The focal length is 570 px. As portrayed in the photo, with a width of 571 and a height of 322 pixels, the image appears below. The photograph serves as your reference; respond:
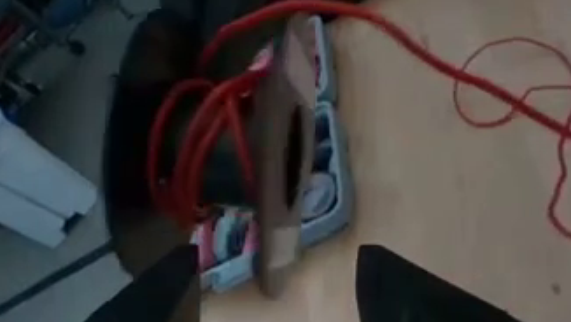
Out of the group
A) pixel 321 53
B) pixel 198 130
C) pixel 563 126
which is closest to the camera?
pixel 198 130

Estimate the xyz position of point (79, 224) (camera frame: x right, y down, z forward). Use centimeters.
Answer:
(-96.8, 30.0, 258.1)

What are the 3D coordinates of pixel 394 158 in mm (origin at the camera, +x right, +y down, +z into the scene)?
(81, -2, 436)

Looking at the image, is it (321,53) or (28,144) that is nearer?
(321,53)

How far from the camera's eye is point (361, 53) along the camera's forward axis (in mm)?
537

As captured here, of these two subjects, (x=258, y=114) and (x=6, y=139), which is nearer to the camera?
(x=258, y=114)

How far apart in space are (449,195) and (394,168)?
0.054 m

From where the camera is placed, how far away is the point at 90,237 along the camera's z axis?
96.46 inches

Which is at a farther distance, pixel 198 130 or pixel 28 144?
pixel 28 144

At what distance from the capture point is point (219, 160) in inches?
5.15

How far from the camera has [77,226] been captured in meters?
2.583

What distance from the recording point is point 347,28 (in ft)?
1.888

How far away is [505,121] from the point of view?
39.0 centimetres

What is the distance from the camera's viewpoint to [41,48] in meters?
4.097

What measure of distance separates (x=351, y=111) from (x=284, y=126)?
367 mm

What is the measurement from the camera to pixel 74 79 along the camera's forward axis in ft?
12.163

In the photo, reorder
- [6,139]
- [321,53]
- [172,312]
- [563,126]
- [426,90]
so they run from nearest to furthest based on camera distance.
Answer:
[172,312] → [563,126] → [426,90] → [321,53] → [6,139]

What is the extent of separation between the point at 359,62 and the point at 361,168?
127mm

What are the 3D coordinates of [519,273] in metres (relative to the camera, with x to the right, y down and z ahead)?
(0.129, 0.063, 0.325)

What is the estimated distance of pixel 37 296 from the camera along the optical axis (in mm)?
2446

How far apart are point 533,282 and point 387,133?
6.76 inches

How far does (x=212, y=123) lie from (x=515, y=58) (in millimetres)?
342

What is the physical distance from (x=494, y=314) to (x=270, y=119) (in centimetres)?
7.0
